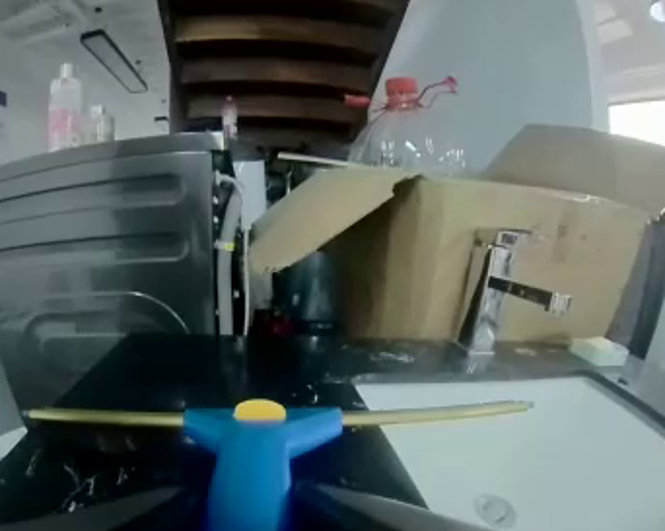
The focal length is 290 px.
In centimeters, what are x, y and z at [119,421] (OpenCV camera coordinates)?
(-15.1, 10.8, 15.3)

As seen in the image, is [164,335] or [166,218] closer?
[164,335]

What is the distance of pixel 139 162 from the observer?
16.30 inches

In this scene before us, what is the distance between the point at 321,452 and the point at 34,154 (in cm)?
290.3

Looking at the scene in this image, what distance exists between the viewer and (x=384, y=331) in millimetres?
534

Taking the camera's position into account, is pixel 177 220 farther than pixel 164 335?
Yes

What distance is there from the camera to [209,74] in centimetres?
167.1

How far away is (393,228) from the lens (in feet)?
1.568

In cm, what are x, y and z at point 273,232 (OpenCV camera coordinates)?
(-10.6, -6.2, 54.0)

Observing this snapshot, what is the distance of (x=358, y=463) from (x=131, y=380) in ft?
0.724

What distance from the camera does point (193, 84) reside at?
5.630 ft

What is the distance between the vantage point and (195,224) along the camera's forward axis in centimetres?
45.8

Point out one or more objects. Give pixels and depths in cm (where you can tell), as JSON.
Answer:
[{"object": "open cardboard box", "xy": [440, 263], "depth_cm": 43.7}, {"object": "white sink basin", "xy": [580, 450]}, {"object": "faucet", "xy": [490, 294], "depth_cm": 39.8}, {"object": "thin yellow blade", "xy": [424, 415]}, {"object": "metal appliance", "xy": [90, 255], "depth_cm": 40.3}, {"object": "black counter", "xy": [111, 378], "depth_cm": 21.7}]

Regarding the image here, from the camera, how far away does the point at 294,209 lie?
1.964 feet

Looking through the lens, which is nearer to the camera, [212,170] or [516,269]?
[516,269]

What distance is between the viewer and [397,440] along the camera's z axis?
21.7cm

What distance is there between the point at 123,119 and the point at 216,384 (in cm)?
408.1

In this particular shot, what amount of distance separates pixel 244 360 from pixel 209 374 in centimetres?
4.9
